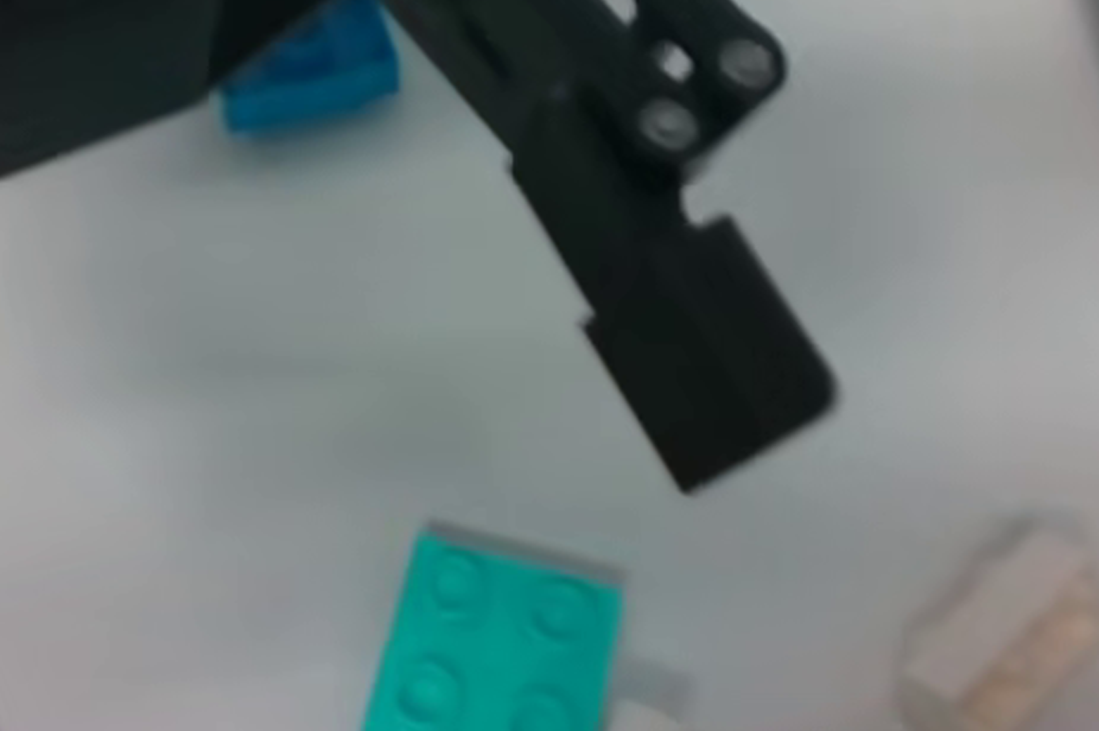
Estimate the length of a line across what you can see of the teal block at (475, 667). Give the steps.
True span ≈ 3.1 cm
Edges: (388, 643), (603, 703)
Span in pixels = √((603 - 388)² + (703 - 643)²) = 223 px
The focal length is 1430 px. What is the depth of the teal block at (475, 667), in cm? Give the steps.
Distance from the camera = focal length · true span / span in pixels = 1430 · 3.1 / 223 = 19.9 cm
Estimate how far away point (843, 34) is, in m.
0.27
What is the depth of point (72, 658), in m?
0.21
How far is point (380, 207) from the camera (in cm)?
24.7
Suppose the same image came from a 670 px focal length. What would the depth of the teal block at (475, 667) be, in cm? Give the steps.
Distance from the camera = focal length · true span / span in pixels = 670 · 3.1 / 223 = 9.3 cm
